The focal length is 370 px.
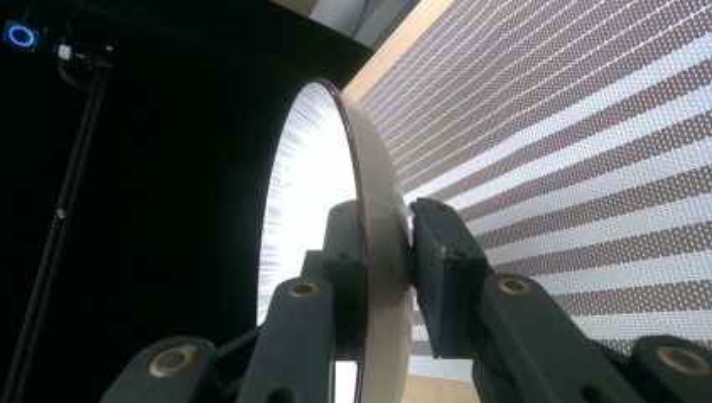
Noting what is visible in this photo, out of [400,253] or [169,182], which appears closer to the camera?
[400,253]

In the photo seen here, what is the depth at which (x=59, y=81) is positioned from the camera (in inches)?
43.97

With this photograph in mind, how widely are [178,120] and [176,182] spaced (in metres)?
0.225

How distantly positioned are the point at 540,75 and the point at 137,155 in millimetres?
1233

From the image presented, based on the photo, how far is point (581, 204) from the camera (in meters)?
0.195

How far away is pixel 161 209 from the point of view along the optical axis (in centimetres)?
114.8

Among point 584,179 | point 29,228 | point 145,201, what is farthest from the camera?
point 145,201

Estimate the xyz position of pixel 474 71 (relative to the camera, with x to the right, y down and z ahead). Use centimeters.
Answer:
(9.2, -10.0, 28.2)

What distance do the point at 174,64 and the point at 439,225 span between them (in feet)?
4.659

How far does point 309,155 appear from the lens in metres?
0.213

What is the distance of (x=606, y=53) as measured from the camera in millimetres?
196

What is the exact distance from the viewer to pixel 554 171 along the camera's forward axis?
8.35 inches

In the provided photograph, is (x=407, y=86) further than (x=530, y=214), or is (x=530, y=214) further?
(x=407, y=86)

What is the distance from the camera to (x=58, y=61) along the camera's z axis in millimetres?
1127

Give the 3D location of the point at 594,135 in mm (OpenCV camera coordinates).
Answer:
(128, -35, 195)

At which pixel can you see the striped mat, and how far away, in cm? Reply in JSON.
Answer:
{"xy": [571, 159], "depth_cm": 20.4}

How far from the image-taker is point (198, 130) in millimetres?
1274
